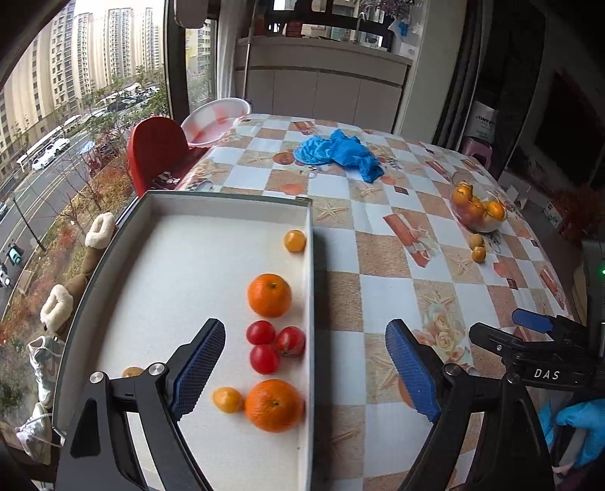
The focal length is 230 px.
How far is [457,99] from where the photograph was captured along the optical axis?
1.036m

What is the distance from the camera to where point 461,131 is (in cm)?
119.2

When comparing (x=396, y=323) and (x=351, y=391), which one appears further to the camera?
(x=351, y=391)

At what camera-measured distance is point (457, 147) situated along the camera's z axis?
130.0 cm

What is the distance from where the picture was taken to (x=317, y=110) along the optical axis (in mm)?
1381

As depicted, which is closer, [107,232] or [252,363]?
[252,363]

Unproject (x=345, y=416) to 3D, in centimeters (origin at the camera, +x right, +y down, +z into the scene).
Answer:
(3.2, 12.4, 15.0)

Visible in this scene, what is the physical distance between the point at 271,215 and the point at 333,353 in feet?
0.549

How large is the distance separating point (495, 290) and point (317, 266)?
0.253 m

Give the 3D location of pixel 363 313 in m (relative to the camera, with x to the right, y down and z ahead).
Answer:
(0.056, 0.053, 0.212)

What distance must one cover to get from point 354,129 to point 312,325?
563mm

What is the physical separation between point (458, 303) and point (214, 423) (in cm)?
27.3

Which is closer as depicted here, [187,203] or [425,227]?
[187,203]

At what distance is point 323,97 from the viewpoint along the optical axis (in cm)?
129.7

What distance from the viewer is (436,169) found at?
46.1cm

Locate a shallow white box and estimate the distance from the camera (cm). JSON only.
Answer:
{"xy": [234, 206], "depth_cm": 25.9}

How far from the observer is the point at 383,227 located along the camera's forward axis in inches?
11.63

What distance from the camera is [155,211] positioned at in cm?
25.4
